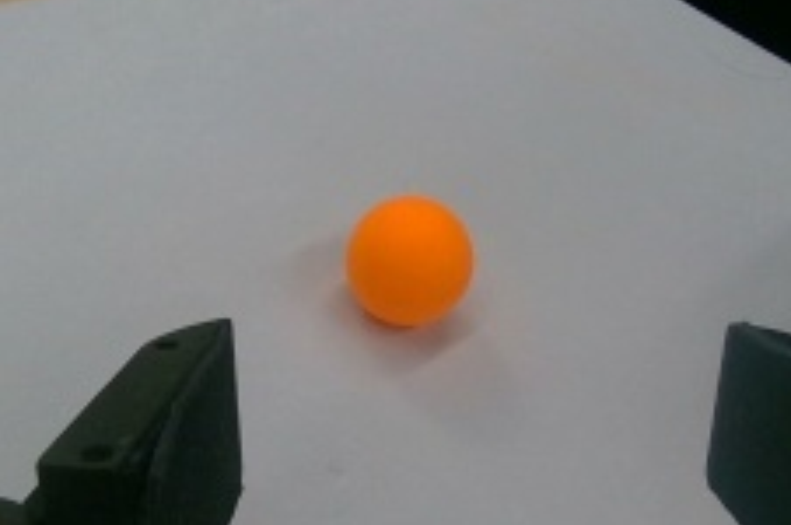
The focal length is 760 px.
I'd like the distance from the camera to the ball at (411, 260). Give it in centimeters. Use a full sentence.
The z-distance from the camera to the ball at (411, 260) is 22.6cm.
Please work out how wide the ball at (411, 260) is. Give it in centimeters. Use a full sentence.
The ball at (411, 260) is roughly 4.0cm across.
